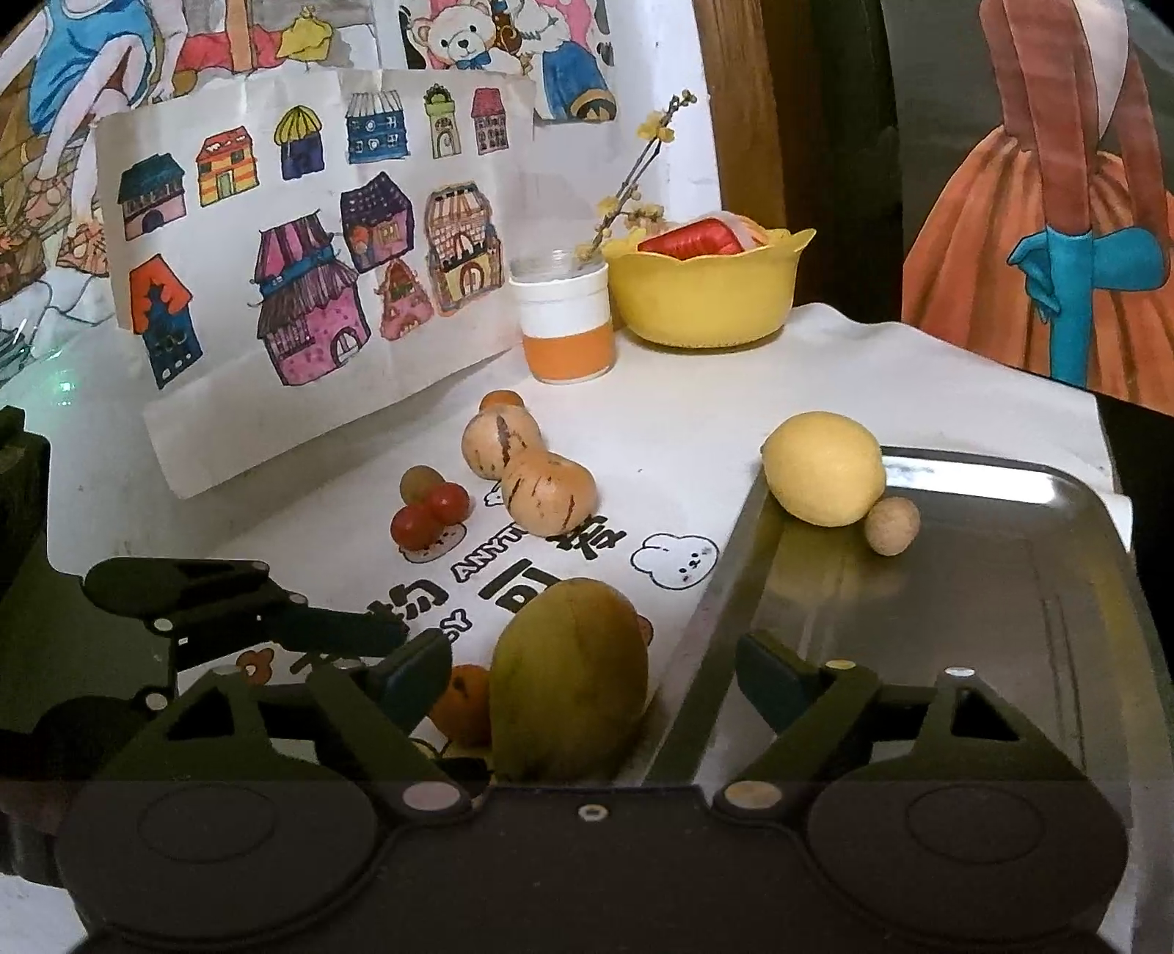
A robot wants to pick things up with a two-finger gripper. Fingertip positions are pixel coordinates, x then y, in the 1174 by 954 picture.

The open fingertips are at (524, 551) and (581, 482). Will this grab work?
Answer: Yes

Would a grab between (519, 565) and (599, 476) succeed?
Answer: Yes

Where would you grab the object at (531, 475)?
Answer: [[489, 528], [619, 499]]

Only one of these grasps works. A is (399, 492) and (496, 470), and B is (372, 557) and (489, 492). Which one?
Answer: B

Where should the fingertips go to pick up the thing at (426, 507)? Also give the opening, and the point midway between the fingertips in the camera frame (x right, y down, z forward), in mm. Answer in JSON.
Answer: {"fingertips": [[390, 503], [472, 522]], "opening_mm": 68, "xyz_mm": [-96, 3, 310]}

